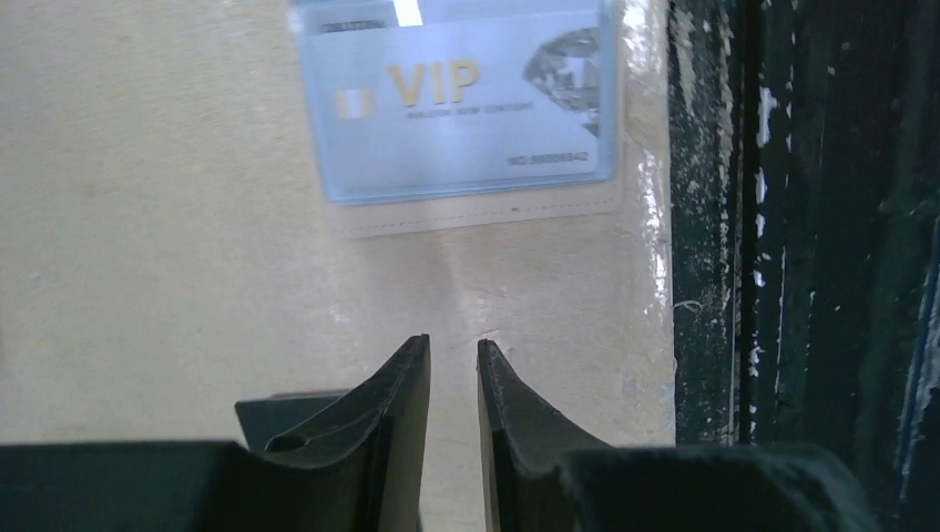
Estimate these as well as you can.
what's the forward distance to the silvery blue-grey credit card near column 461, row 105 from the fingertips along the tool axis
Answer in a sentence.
The silvery blue-grey credit card near column 461, row 105 lies ahead of the gripper tips, along the gripper axis, by 2.5 in.
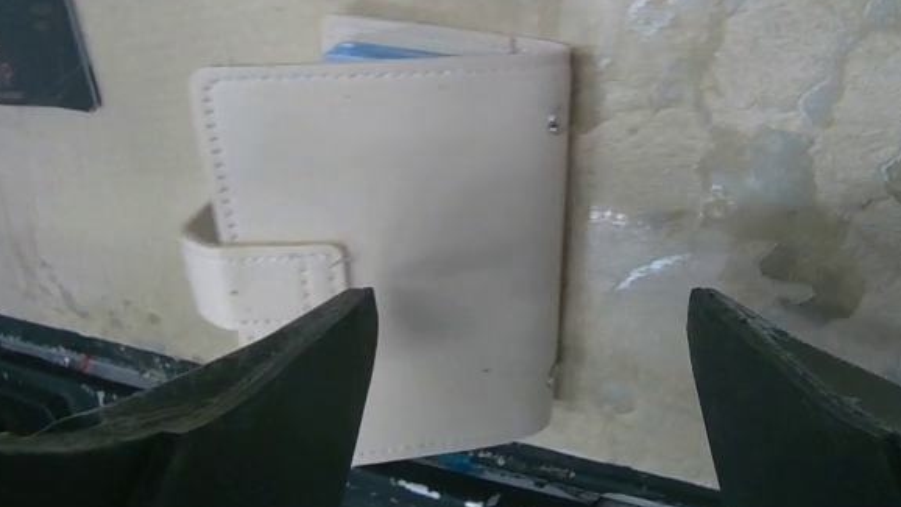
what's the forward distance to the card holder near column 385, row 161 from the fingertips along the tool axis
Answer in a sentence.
The card holder near column 385, row 161 lies ahead of the gripper tips, along the gripper axis, by 1.0 in.
